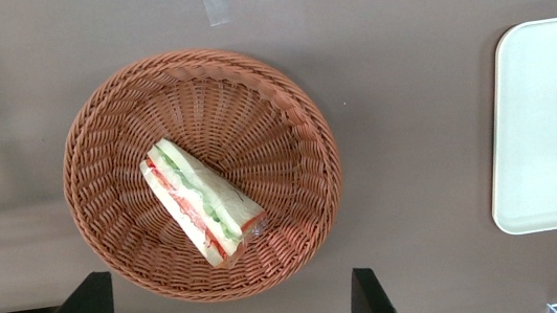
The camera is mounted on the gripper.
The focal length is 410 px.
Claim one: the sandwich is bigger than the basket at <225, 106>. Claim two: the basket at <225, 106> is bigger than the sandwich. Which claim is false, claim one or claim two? Claim one.
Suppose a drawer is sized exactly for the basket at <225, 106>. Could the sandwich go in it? Yes.
